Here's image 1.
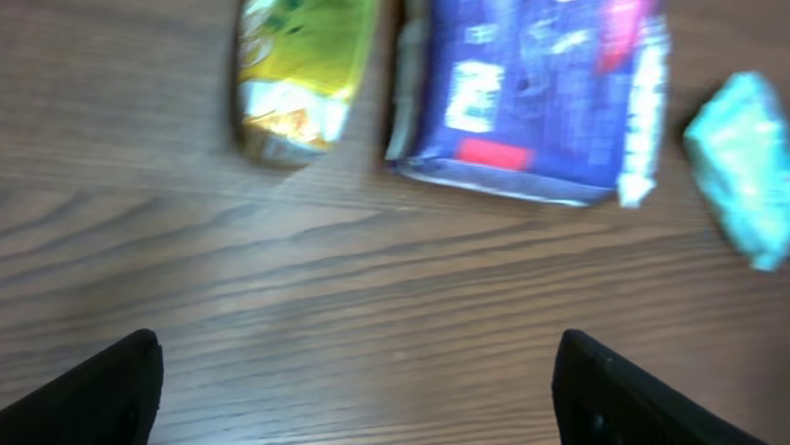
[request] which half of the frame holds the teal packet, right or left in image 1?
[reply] right
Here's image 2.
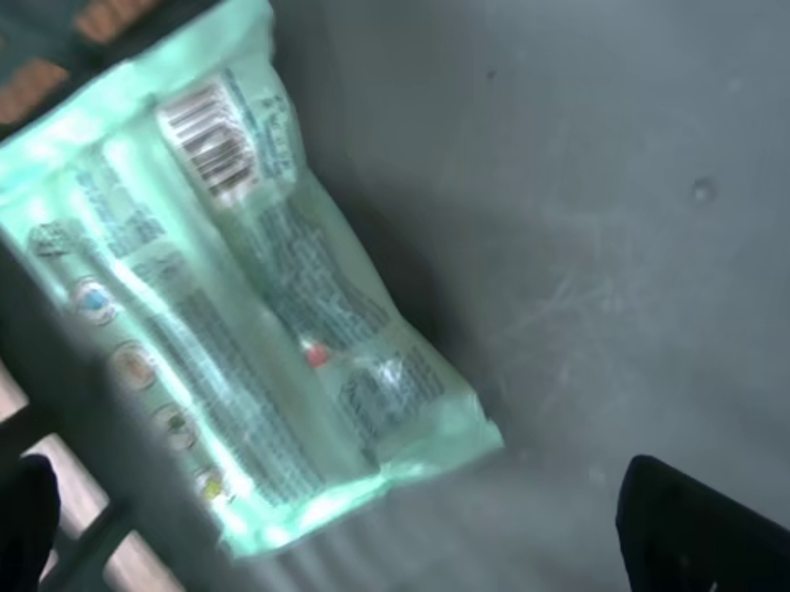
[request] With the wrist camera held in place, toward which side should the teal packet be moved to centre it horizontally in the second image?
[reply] right
